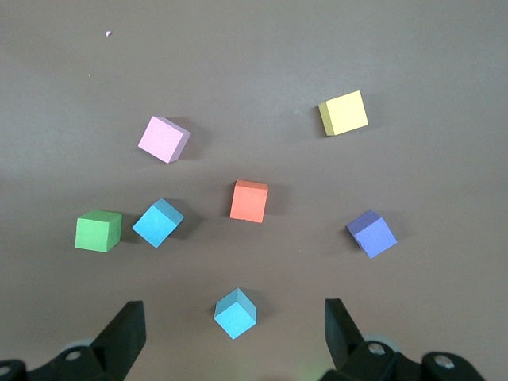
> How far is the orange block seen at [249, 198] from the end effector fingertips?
0.386 m.
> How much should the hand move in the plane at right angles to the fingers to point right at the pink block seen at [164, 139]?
Left by 0.142 m, then up by 0.107 m.
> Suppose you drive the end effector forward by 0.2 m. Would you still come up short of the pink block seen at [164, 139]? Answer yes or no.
Yes.
